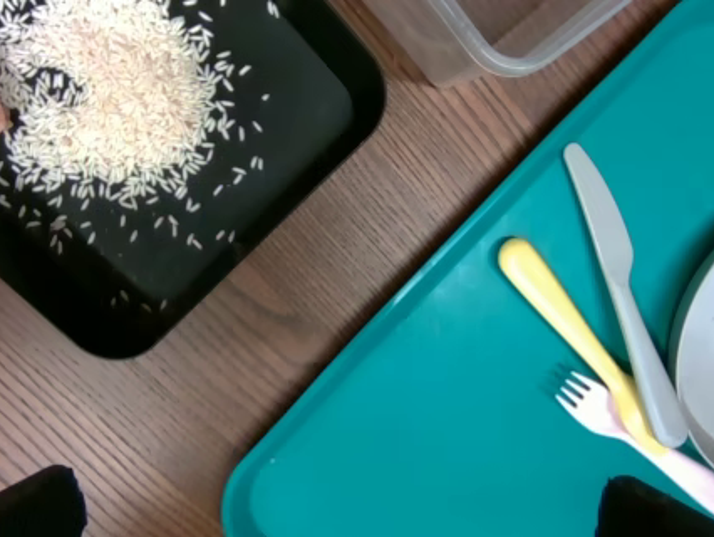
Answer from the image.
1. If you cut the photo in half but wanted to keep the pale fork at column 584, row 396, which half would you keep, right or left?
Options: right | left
right
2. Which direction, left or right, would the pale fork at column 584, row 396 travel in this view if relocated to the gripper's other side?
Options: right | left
left
